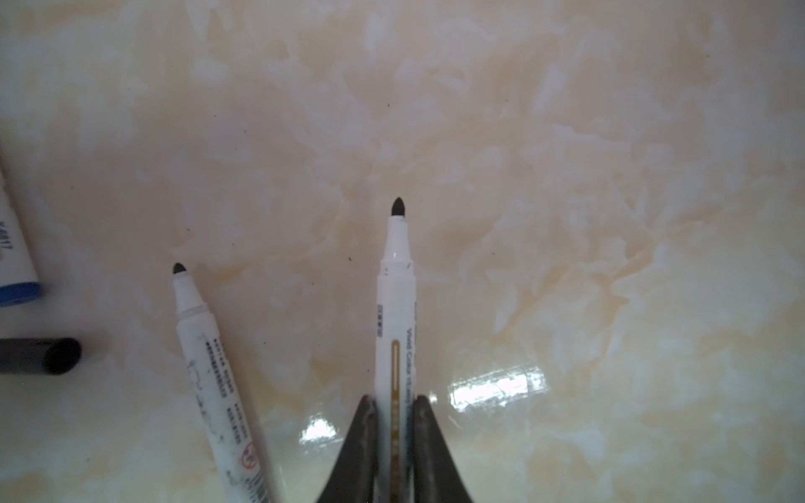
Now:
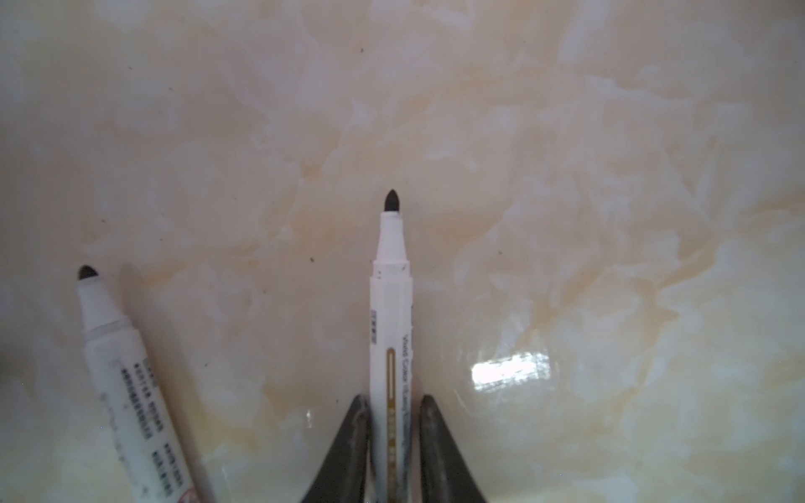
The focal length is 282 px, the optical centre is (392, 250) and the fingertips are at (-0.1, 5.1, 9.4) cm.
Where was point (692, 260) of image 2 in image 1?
[636, 258]
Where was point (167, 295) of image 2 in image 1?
[236, 287]
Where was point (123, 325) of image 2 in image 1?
[205, 309]
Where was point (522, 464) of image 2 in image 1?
[515, 421]
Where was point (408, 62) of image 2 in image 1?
[423, 113]
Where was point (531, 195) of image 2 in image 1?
[515, 210]
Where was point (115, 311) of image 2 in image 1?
[199, 298]
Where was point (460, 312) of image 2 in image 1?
[463, 298]
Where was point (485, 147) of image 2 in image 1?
[480, 175]
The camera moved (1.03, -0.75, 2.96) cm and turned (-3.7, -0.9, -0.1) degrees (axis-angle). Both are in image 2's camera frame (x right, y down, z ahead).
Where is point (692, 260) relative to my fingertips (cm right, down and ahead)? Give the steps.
In image 1: (636, 258)
Lens distortion: small
With the camera's turn undone = (636, 258) rotated by (3.7, 0.9, 0.1) degrees = (644, 240)
Disparity in x = 644 - 692 = -48 px
Pixels from centre = 644 - 392 = 252 px
Depth = (focal length * move right - pixels from centre * move ahead) / disparity = (282 * 1.03 - 252 * 2.96) / (-48) = (290.46 - 745.92) / (-48) = -455.46 / (-48) = 9.5 cm
Right of the camera = (x - centre x) * depth / focal length = (692 - 392) * 9.5 / 282 = 10.1 cm
Down from the camera = (y - centre y) * depth / focal length = (260 - 250) * 9.5 / 282 = 0.3 cm
Offset = (right, down, depth) - fingertips = (10.1, 0.3, 9.5) - (-0.1, 5.1, 9.4) = (10.2, -4.8, 0.1) cm
Is that point where the fingertips would close? no
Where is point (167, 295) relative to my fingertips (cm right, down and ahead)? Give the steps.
In image 1: (236, 287)
Lens distortion: small
With the camera's turn undone = (236, 287) rotated by (3.7, 0.9, 0.1) degrees = (243, 268)
Disparity in x = 243 - 167 = 76 px
Pixels from centre = 243 - 392 = -149 px
Depth = (focal length * move right - pixels from centre * move ahead) / disparity = (282 * 1.03 - (-149) * 2.96) / 76 = (290.46 - (-441.04)) / 76 = 731.5 / 76 = 9.6 cm
Right of the camera = (x - centre x) * depth / focal length = (167 - 392) * 9.6 / 282 = -7.7 cm
Down from the camera = (y - centre y) * depth / focal length = (295 - 250) * 9.6 / 282 = 1.5 cm
Offset = (right, down, depth) - fingertips = (-7.7, 1.5, 9.6) - (-0.1, 5.1, 9.4) = (-7.6, -3.6, 0.2) cm
Is that point where the fingertips would close? no
